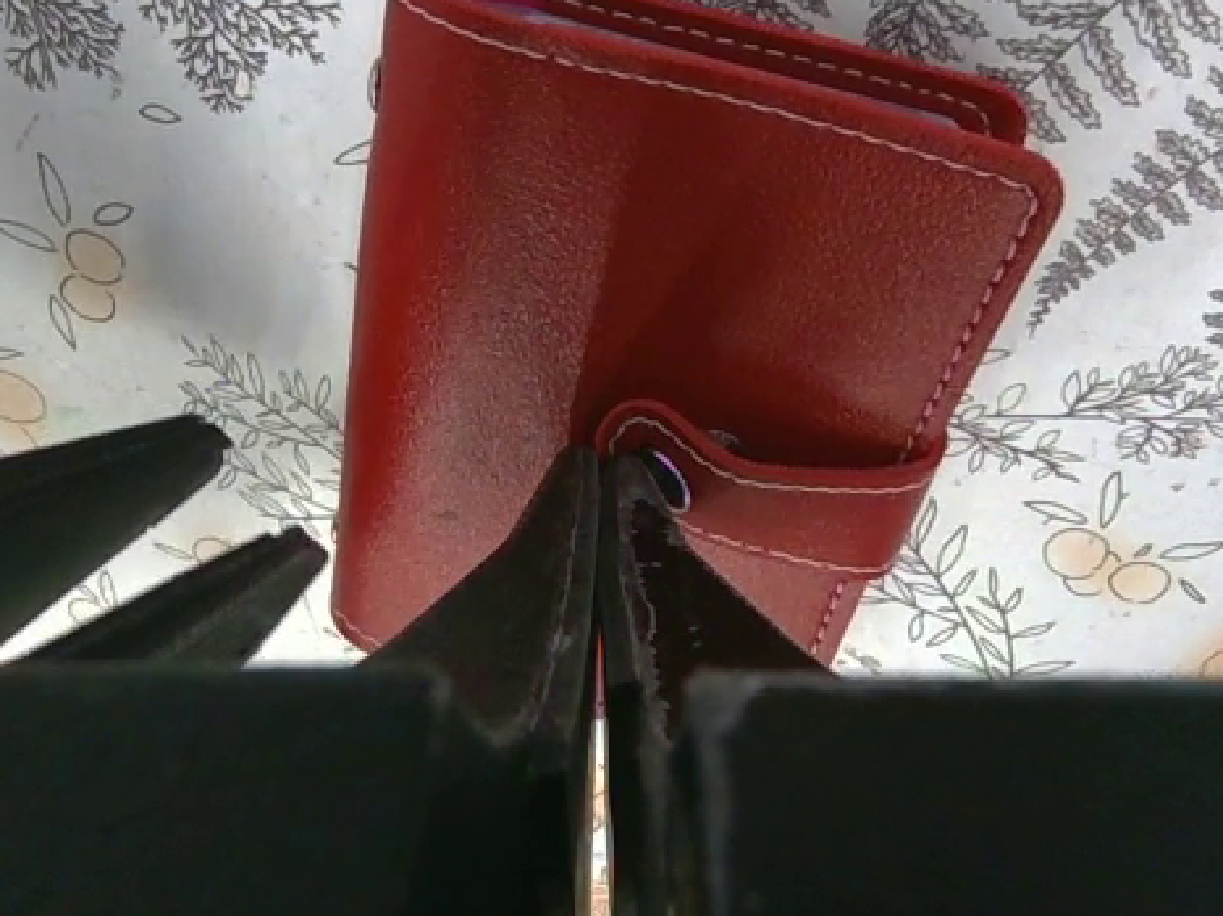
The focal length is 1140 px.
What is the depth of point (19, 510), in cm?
14.0
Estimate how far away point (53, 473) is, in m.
0.144
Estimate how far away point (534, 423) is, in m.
0.148
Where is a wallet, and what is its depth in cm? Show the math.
Pixel: (709, 219)
Endpoints: (359, 291), (977, 360)
Size in the image = √((977 - 359)² + (360 - 291)²) = 622 px
True size ≈ 7.6 cm
Depth = focal length · true size / size in the image = 1140 · 7.6 / 622 = 13.9 cm
